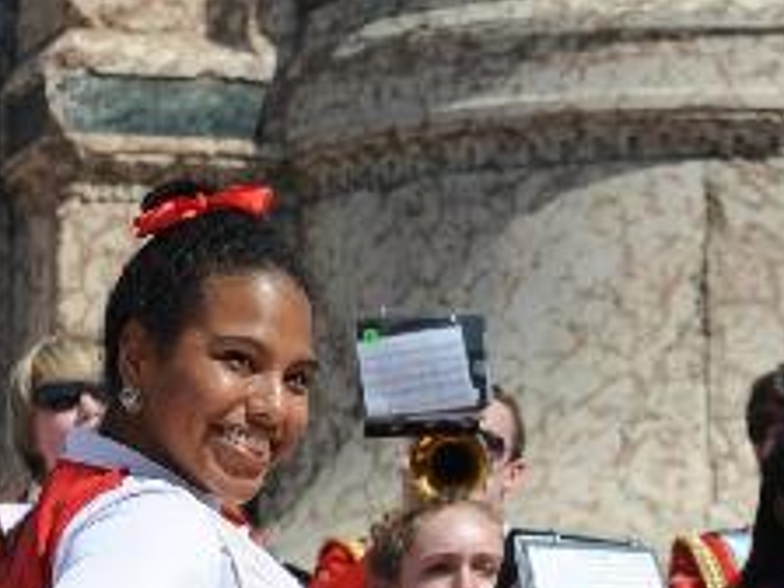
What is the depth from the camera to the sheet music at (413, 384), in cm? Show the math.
Edge pixels: (356, 377), (488, 377)
True size across the view ~ 19.3 cm
Apparent size = 488 - 356 = 132 px
Focal length ~ 4820 px
Depth = focal length * true size / apparent size = 4820 * 19.3 / 132 = 704.7 cm
